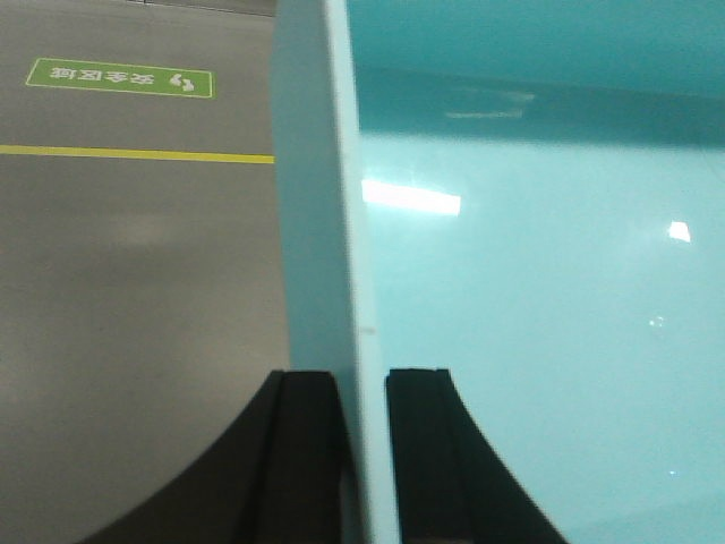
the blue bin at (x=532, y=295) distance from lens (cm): 21.2
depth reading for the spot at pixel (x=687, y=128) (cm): 30.5
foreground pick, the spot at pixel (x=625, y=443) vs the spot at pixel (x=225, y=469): spot at pixel (x=225, y=469)
